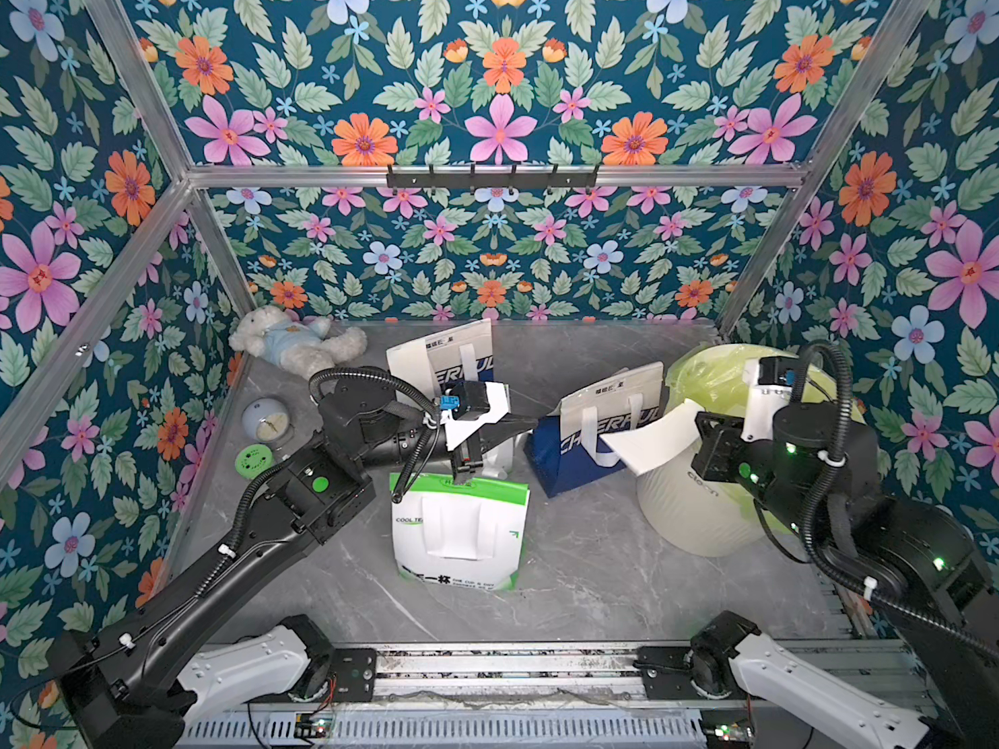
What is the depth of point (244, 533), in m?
0.45
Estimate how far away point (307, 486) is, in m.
0.48
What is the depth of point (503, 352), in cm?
119.9
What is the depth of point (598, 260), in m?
1.13
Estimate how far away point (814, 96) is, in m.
0.85
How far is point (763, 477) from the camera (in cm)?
48.8
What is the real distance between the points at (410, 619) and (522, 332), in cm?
68.6
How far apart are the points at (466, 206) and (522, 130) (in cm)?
19.0
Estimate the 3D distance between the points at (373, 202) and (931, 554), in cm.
96.4
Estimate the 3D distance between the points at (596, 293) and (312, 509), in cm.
92.5
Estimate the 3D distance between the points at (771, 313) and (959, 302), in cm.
41.8
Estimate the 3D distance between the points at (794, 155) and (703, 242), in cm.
22.3
